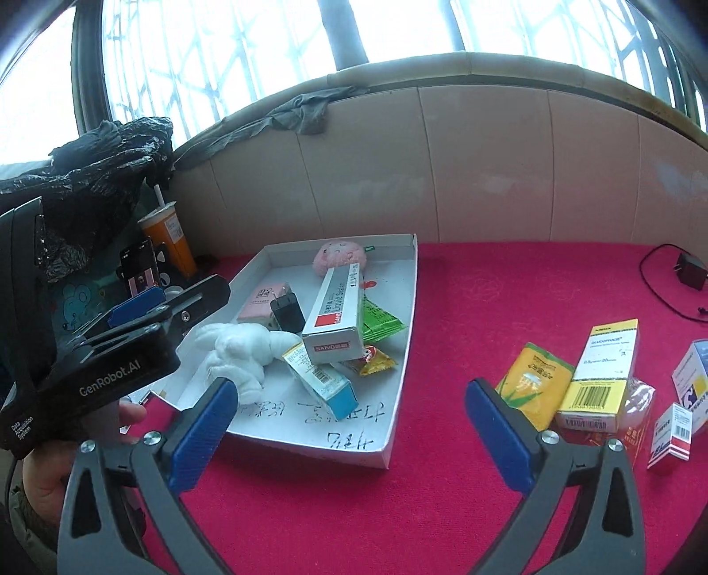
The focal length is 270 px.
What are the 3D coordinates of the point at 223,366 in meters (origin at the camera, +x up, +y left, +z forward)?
(-0.058, 0.112, 0.220)

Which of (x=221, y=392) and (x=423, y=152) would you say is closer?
(x=221, y=392)

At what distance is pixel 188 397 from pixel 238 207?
37.2 cm

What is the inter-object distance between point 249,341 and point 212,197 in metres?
0.390

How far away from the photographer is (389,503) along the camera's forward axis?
151 millimetres

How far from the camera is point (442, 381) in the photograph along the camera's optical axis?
22.5 cm

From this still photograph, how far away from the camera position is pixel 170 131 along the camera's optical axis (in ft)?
1.302

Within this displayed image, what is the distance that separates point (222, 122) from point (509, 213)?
52.9cm

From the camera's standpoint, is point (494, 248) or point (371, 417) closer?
point (371, 417)

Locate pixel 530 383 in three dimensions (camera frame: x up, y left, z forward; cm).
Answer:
(-6.2, -13.5, 16.4)

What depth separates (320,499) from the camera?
0.162 metres

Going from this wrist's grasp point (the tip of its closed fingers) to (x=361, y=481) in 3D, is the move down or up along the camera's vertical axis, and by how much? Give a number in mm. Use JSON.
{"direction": "down", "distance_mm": 97}

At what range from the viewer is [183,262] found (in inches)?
18.31

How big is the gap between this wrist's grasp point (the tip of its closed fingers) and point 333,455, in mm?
84

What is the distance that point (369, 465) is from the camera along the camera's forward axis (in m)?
0.175

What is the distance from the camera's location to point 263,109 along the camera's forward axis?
0.369 meters

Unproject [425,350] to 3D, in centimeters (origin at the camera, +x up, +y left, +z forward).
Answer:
(-4.9, -7.5, 25.8)

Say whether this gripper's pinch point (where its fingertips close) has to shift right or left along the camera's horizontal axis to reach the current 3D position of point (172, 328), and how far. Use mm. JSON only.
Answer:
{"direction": "left", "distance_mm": 75}

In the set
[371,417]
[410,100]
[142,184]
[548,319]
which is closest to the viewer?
[371,417]

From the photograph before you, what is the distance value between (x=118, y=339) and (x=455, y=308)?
0.304 m

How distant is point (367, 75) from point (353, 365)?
40.9 cm

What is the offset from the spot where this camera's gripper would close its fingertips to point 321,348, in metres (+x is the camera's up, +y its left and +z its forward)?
(0.000, 0.022, 0.077)

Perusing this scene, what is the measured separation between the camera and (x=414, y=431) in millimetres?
194

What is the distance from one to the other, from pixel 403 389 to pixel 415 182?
302 millimetres

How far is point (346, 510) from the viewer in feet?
0.498

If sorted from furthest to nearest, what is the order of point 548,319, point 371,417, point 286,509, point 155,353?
1. point 548,319
2. point 371,417
3. point 286,509
4. point 155,353
